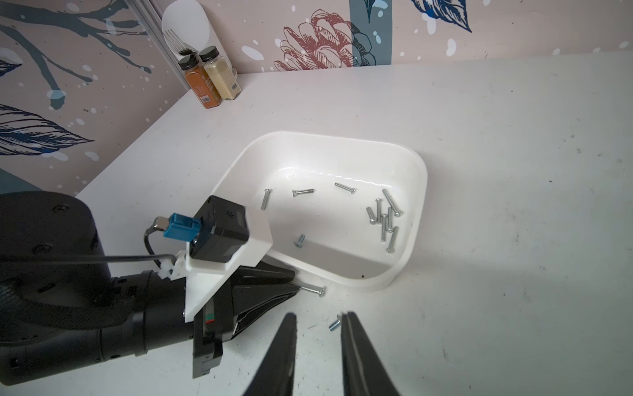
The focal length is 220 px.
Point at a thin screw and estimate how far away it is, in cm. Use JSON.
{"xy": [396, 212], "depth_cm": 27.8}
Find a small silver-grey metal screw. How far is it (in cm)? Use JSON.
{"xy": [394, 234], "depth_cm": 26.6}
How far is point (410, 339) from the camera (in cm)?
21.0
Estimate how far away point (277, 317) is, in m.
0.24
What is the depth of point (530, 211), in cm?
25.2
